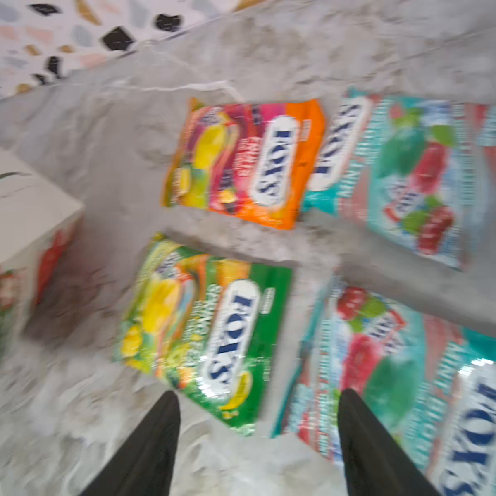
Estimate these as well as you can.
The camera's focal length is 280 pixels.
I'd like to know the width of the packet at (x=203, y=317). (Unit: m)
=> approx. 0.149m
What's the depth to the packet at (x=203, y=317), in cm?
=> approx. 25.8cm
